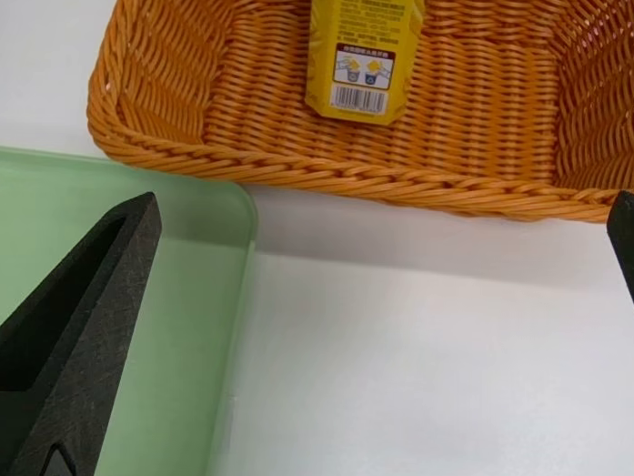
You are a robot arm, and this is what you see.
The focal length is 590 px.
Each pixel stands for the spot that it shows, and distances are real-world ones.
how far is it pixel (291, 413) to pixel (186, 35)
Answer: 237 millimetres
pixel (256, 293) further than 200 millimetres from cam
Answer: yes
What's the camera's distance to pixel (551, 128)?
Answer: 371 millimetres
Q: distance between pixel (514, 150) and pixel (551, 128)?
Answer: 30 millimetres
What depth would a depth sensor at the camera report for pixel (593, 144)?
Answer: 332 millimetres
